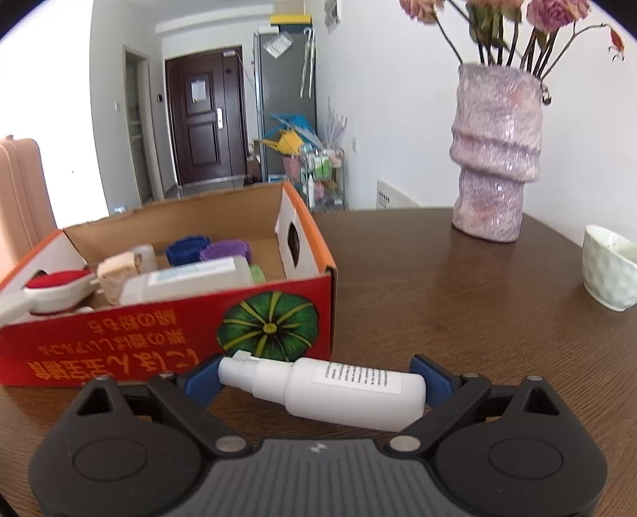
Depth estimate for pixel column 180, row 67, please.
3099 mm

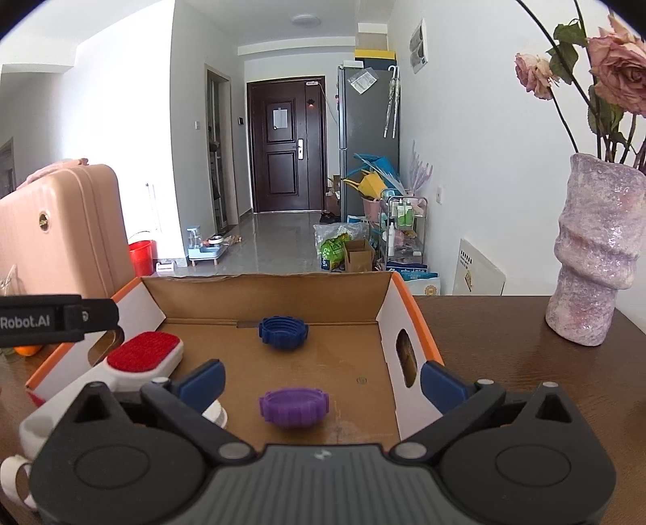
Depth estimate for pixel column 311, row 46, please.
3167 mm

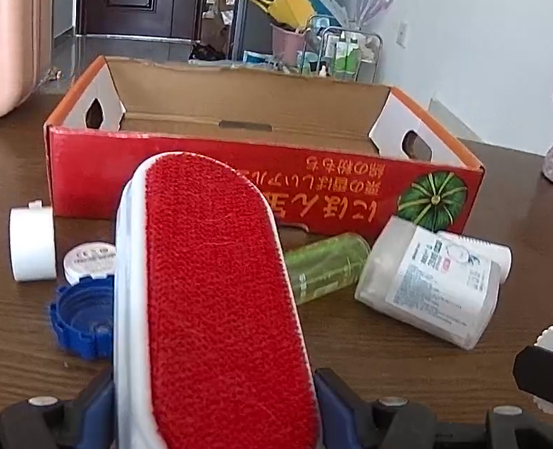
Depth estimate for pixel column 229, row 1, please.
3618 mm

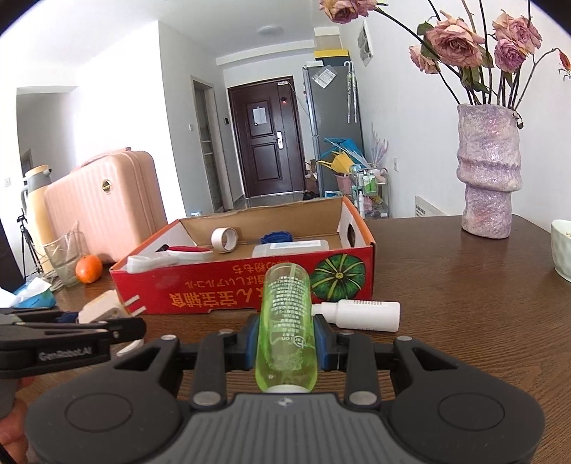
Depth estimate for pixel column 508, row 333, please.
191 mm

